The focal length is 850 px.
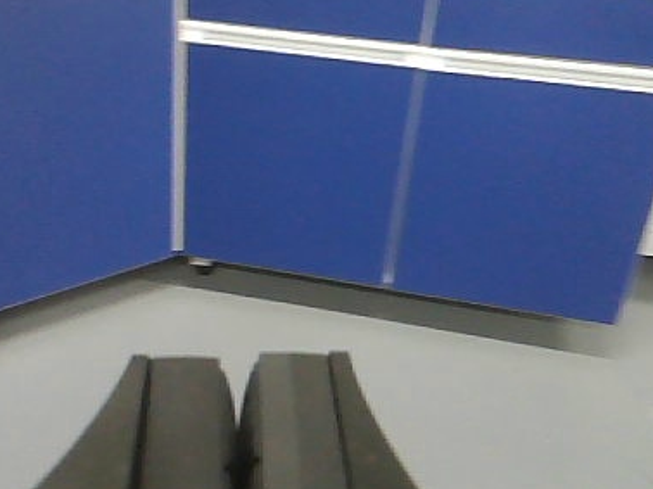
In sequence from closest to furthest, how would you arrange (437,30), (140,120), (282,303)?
(437,30), (140,120), (282,303)

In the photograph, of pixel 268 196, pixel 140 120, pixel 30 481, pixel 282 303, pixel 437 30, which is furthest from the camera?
pixel 282 303

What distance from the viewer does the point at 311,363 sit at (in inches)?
4.55

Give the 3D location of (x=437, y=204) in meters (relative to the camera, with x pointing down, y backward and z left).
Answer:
(-0.067, -1.447, -0.184)

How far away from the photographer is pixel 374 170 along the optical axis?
56.34 inches

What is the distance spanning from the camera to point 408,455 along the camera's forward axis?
133.4 cm

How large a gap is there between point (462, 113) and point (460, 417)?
0.48 metres

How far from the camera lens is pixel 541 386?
59.05 inches

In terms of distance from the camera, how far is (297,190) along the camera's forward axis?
1.47 metres

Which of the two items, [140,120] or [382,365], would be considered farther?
[382,365]

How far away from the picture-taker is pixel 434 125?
54.11 inches

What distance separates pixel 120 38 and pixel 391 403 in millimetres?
728

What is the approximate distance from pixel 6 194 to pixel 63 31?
0.28m

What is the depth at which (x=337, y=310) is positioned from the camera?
1623mm

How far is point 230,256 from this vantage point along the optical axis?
1564mm

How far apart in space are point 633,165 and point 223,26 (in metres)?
0.67

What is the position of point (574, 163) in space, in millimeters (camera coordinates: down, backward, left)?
(-128, -1376, -383)

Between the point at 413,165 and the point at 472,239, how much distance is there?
168 mm

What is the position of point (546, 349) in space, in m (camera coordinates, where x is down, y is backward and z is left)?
(0.185, -1.584, -0.387)

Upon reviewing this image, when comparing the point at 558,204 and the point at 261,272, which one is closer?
the point at 558,204

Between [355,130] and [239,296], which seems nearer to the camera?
[355,130]

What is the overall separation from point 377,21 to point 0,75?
0.57m

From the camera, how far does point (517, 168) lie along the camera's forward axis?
139.5 centimetres
